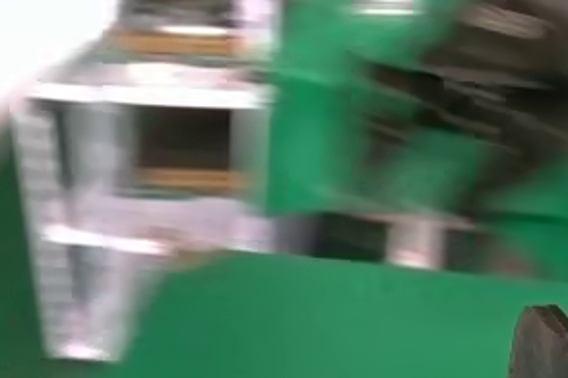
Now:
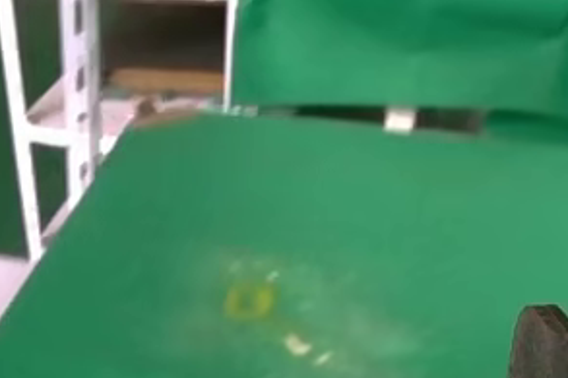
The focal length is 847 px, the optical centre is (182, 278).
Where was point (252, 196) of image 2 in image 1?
[280, 344]
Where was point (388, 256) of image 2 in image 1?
out of view
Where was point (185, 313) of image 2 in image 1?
out of view
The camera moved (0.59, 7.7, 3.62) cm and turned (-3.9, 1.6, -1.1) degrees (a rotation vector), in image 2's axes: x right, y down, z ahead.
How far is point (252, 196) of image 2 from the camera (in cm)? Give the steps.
Same point in image 1: (280, 344)
Lens distortion: small
With the camera's turn undone = (280, 344) rotated by (3.9, -1.6, 1.1) degrees = (255, 288)
Disparity in y = 288 - 196 = 92 px
Pixels from centre = 288 - 278 = 10 px
Depth = (focal length · move down - pixels from centre · move ahead) / disparity = (847 · 7.7 - 10 · 3.62) / 92 = (6521.9 - 36.2) / 92 = 6485.7 / 92 = 70.5 cm
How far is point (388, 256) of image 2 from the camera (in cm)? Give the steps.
Same point in image 1: out of view, so can't triangulate
Estimated depth ≈ 64.7 cm
